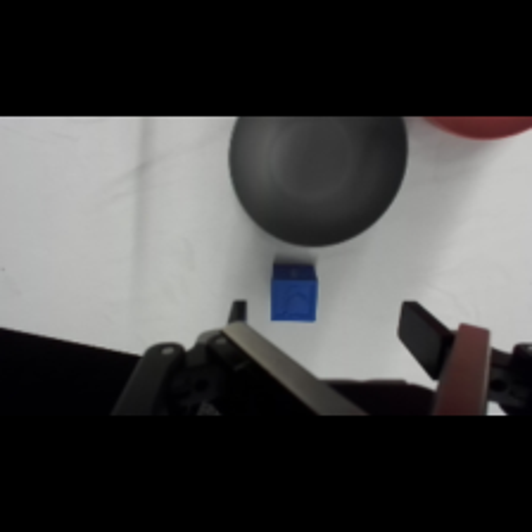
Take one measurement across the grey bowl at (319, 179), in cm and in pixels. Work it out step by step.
Actual size ≈ 17.2 cm
Edge pixels: (233, 181), (400, 181)
Size in the image = 400 - 233 = 167 px
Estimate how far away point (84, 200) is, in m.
0.371
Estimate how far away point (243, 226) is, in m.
0.374
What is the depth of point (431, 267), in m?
0.383
